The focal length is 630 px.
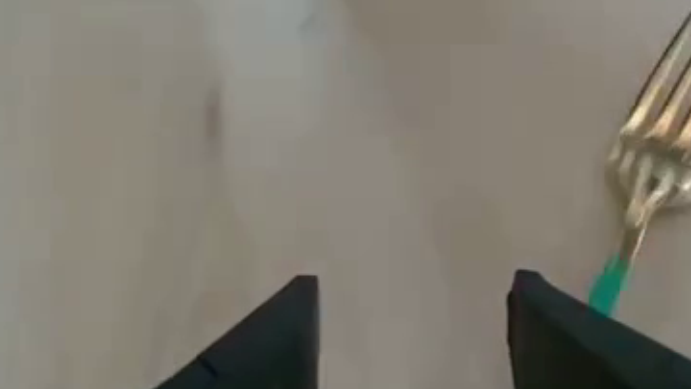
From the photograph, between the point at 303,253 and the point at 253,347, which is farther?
the point at 303,253

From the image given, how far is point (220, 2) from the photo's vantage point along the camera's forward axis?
211 mm

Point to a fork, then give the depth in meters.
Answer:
[680,129], 0.177 meters

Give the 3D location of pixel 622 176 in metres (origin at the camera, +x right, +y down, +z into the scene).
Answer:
(0.075, -0.005, 0.167)

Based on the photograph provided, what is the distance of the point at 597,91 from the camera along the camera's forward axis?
7.32 inches

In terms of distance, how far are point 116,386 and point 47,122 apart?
0.278 feet

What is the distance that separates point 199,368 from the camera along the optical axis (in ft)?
0.230

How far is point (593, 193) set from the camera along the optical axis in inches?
6.43

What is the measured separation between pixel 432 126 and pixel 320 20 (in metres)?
0.057

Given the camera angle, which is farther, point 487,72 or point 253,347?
point 487,72

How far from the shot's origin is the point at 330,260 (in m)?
0.151

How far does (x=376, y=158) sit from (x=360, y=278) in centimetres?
3.7

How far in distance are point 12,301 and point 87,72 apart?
0.254 feet

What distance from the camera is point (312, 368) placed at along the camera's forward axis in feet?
0.302

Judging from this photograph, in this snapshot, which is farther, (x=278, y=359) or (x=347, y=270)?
(x=347, y=270)

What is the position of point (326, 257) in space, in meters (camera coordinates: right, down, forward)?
(-0.005, 0.015, 0.152)

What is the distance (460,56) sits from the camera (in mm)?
195

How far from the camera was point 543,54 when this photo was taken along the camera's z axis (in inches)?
7.72
